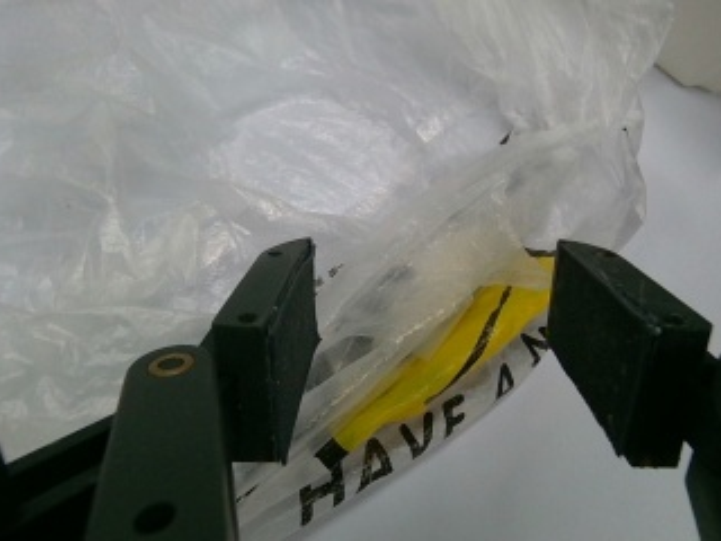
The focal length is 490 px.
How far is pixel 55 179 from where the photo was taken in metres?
0.164

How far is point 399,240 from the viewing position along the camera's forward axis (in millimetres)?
146

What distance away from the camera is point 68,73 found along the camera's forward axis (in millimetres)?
188

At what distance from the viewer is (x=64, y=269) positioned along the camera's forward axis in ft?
0.492

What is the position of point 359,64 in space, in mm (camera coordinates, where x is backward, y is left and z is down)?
(-230, 0, -97)

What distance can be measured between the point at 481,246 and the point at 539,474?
8.1 centimetres

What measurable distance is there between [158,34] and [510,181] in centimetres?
15.7

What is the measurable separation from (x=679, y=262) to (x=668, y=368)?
179 mm

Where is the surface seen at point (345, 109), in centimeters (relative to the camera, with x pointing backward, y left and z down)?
(-21.4, 0.6, -7.0)

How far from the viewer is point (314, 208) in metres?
0.188

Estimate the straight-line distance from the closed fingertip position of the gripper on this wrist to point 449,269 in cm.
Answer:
3.0

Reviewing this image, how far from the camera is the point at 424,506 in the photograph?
0.490ft

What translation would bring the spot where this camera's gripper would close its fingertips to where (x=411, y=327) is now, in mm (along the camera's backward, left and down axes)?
(-16, 2, 13)

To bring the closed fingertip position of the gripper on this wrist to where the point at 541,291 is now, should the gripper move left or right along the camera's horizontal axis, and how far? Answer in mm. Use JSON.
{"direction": "right", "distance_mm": 39}

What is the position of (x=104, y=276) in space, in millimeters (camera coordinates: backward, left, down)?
(-146, 74, 2)

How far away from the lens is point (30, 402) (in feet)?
0.424

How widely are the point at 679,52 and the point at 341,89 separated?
19.8 cm

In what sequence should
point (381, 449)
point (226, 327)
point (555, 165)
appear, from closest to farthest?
point (226, 327) → point (381, 449) → point (555, 165)

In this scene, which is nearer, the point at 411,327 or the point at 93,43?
the point at 411,327

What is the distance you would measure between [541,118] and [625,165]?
4.5cm

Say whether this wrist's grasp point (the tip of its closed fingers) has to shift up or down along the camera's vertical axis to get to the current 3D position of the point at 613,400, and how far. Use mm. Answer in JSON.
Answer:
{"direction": "down", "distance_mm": 20}

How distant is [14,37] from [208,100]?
0.078 metres

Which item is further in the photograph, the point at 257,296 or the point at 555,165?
the point at 555,165

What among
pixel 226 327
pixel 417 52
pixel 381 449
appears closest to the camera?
pixel 226 327

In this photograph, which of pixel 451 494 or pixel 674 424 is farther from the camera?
pixel 451 494

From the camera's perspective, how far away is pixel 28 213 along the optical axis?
0.526ft

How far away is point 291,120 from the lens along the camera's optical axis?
206mm
